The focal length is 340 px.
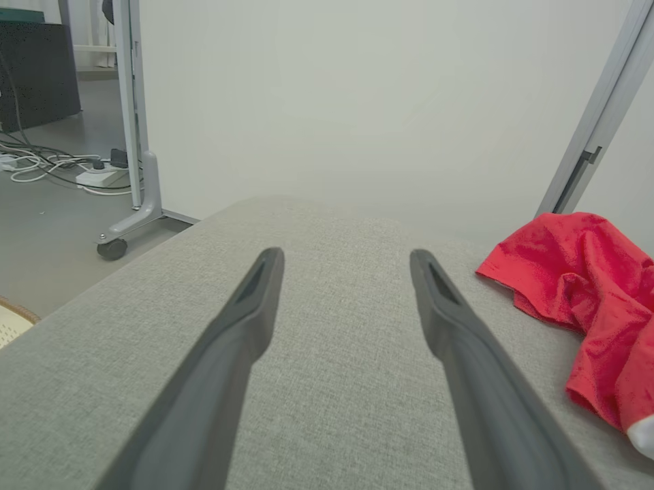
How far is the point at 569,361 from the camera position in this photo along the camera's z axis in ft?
0.89

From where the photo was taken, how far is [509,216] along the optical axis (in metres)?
0.71

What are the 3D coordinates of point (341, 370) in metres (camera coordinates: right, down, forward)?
(0.011, 0.091, 0.245)

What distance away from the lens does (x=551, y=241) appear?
13.25 inches

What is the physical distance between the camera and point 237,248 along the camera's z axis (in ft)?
1.24

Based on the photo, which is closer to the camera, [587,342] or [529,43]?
[587,342]

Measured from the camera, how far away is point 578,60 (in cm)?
54.1

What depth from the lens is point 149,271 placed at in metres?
0.33

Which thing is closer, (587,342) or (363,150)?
(587,342)

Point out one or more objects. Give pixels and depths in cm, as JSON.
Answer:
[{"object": "garment", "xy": [637, 334], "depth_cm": 22.2}]

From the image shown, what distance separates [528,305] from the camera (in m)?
0.32

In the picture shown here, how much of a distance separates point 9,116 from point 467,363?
7.724ft

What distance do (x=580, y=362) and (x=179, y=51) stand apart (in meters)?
0.97

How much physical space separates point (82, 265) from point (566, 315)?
1.07 m

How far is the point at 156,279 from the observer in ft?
1.06

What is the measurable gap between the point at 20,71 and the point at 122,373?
7.238 ft

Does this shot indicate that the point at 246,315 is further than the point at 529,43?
No

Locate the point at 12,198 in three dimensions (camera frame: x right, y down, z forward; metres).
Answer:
(-1.079, -0.161, 1.193)
